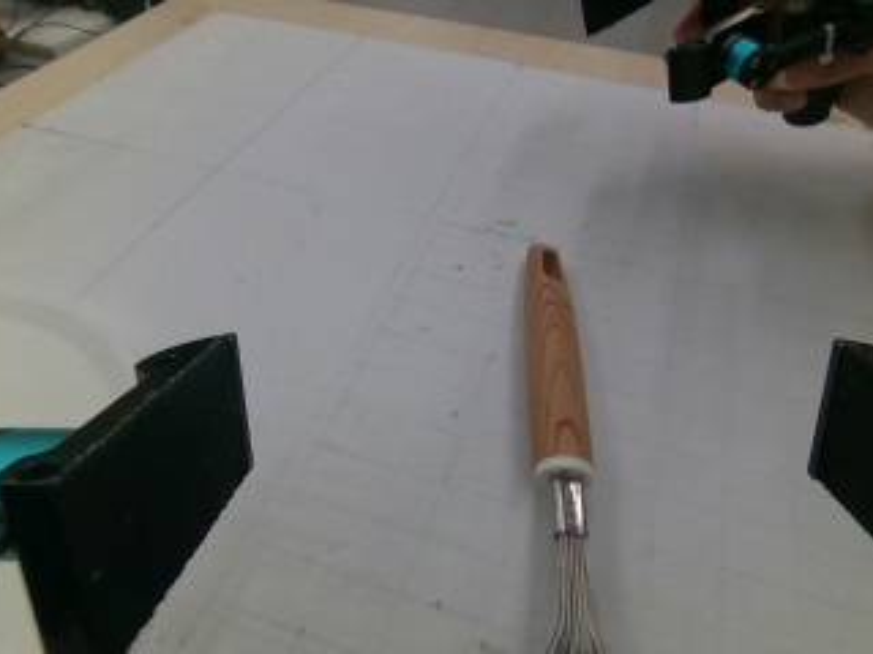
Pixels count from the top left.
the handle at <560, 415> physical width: 1.9 centimeters.
